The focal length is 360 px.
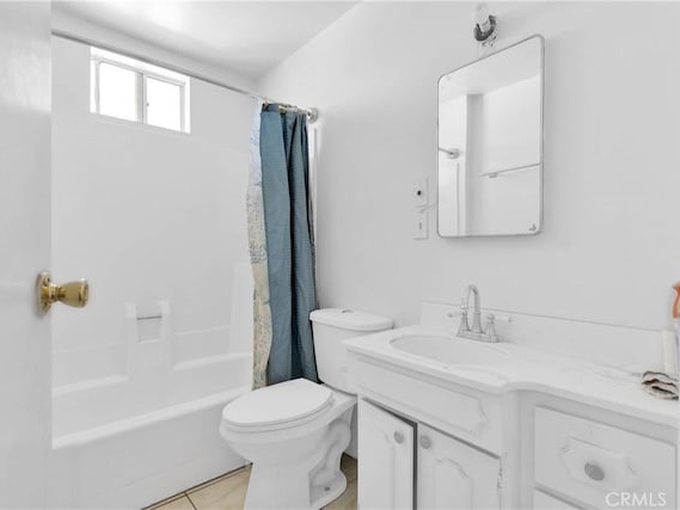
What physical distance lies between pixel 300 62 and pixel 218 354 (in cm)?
199

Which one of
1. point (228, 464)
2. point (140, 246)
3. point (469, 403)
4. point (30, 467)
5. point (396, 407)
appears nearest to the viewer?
point (30, 467)

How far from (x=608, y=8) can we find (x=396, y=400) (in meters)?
1.33

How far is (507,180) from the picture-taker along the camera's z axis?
51.1 inches

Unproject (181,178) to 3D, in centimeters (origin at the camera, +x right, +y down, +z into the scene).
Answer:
(-104, -50, 235)

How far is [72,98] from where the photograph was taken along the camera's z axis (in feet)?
6.35

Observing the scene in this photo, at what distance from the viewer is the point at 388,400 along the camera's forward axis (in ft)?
3.80

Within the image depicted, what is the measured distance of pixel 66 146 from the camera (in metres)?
1.92

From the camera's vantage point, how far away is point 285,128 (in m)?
2.04

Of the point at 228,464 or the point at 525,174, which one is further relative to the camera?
the point at 228,464

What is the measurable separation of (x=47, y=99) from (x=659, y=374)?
1.39 meters

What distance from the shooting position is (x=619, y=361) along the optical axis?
3.41 feet

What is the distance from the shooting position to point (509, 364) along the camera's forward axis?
1.04 meters

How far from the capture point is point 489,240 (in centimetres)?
137

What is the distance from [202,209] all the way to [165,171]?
33cm

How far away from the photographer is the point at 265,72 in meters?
2.58

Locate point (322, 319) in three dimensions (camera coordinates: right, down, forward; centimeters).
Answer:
(-9, 32, 180)

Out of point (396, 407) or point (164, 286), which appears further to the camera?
point (164, 286)

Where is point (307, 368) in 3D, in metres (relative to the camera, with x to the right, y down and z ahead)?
(-0.18, 0.61, 1.95)

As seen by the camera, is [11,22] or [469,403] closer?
[11,22]

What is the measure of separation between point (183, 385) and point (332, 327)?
1164 mm

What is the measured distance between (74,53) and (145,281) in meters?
1.30

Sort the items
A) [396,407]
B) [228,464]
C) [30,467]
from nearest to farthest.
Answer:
[30,467]
[396,407]
[228,464]
